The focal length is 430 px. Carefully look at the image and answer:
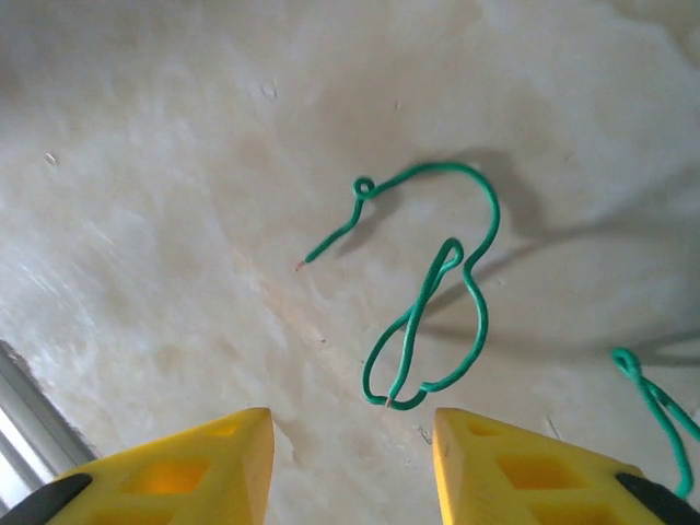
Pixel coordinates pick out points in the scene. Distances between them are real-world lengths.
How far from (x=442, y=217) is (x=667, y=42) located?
0.264 ft

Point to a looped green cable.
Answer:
[446, 254]

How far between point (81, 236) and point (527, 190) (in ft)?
0.594

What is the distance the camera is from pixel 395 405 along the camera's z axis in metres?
0.156

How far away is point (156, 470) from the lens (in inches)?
2.76

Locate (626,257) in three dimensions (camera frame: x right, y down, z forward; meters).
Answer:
(0.085, -0.003, 0.132)

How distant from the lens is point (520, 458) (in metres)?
0.071

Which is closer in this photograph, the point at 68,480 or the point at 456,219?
the point at 68,480

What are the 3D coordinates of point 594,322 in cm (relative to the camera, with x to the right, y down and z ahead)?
(7.8, 1.7, 13.6)

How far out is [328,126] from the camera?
5.99 inches

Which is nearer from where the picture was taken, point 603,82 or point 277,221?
point 603,82

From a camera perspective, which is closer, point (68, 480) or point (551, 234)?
point (68, 480)

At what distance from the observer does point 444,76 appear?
0.140m

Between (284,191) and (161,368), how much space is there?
9.3 centimetres

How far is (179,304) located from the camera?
176mm

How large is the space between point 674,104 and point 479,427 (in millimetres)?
113

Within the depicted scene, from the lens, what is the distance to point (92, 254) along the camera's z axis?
0.185 meters

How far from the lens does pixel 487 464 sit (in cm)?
6.7
